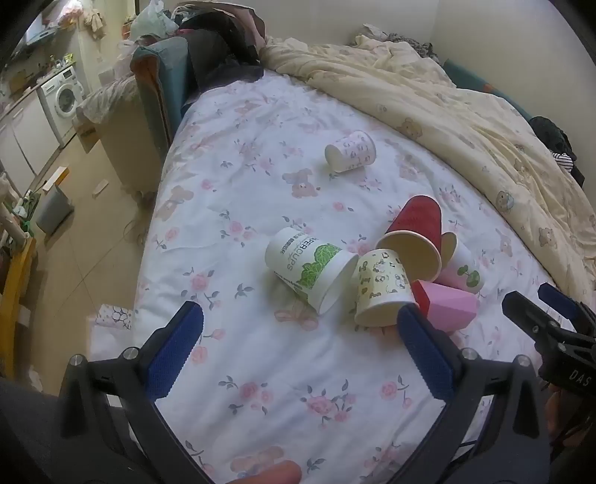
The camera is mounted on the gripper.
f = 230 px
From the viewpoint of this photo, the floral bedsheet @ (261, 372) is 19.3 centimeters away.
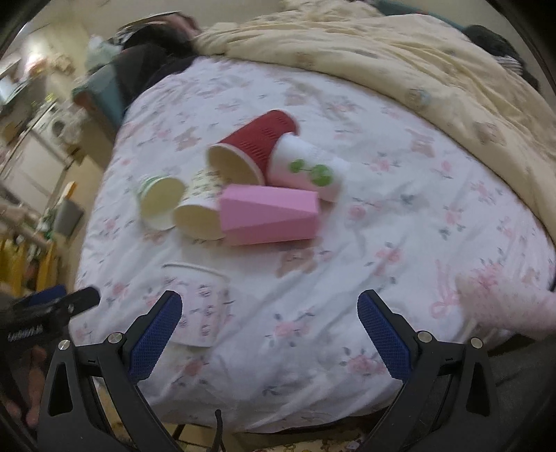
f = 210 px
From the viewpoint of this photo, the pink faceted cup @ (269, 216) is 20.3 centimeters away.
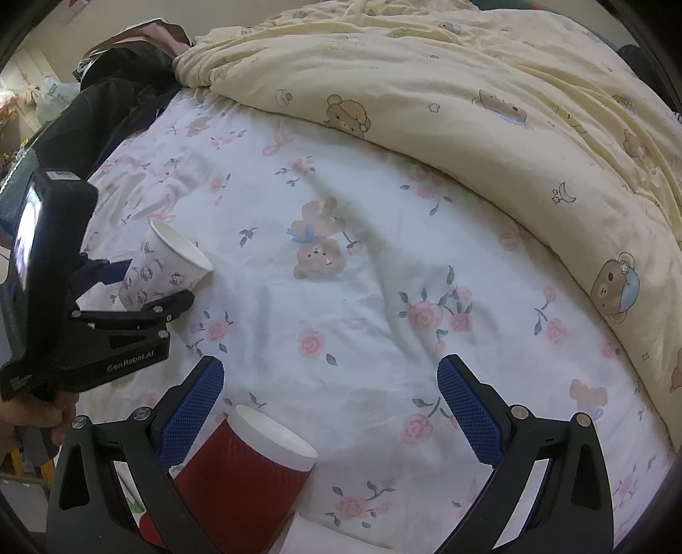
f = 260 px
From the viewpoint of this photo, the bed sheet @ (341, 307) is 19.2 centimeters away.
